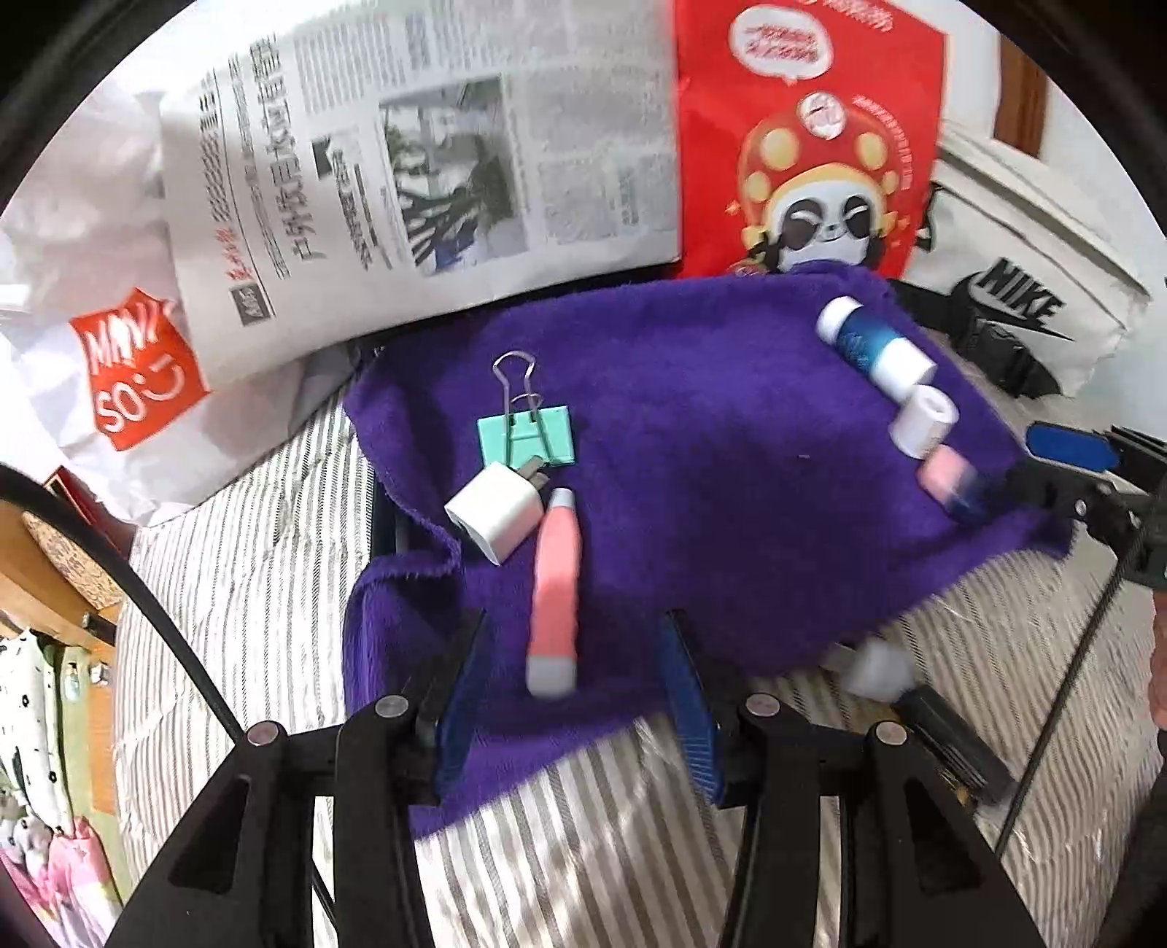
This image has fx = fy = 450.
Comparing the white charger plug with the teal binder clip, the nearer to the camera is the white charger plug.
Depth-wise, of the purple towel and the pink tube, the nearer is the pink tube.
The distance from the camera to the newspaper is 6 in.
